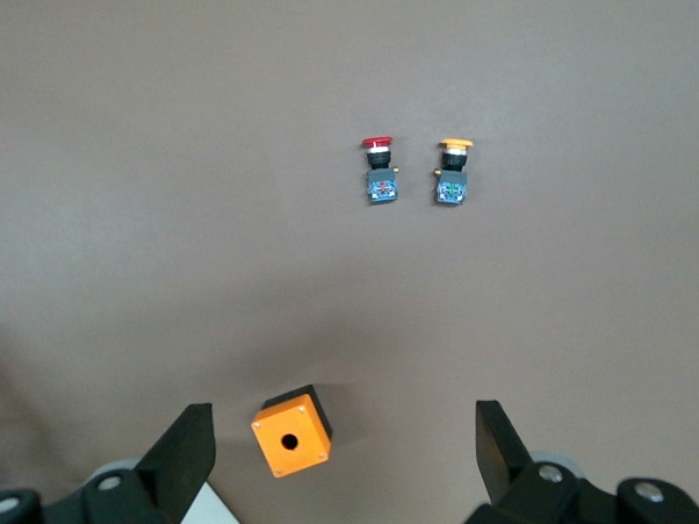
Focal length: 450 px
Operator: What distance is the orange box at (x=292, y=432) from the camera at? I need it in centimeters.
Robot: 54.6 cm
Operator: The gripper should point straight at the orange box at (x=292, y=432). How far must it move in each in-plane direction? I need it in centimeters.
Robot: left: 8.6 cm; down: 21.0 cm
